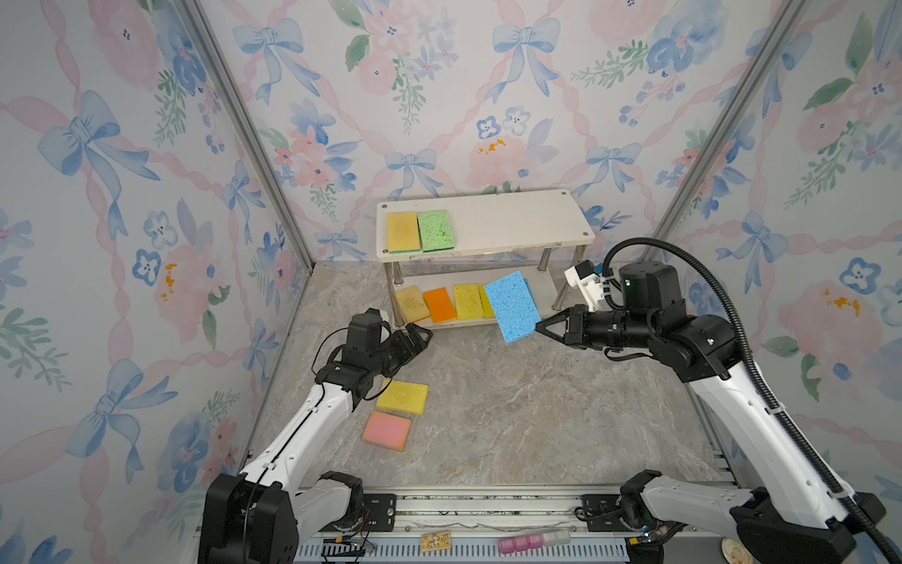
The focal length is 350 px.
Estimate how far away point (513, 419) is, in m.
0.889
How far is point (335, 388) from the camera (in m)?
0.565
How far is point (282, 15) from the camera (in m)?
0.728
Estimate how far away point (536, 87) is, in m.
0.840
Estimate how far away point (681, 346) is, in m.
0.432
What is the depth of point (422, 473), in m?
0.810
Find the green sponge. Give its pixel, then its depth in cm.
(435, 227), 79.5 cm
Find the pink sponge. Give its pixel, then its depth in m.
(391, 433), 0.854 m
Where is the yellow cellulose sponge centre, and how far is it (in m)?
(468, 304), 1.019 m
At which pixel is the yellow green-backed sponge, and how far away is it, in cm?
(403, 231), 79.2 cm
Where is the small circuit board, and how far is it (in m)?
(439, 541), 0.712 m
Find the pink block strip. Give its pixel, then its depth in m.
(554, 539), 0.699 m
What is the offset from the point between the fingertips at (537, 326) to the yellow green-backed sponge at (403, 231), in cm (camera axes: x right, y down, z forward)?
-26.6, -20.4, 15.4
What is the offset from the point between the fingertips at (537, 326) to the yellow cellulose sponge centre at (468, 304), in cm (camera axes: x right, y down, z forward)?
-11.2, -3.5, 38.2
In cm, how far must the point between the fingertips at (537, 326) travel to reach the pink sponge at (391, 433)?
46.5
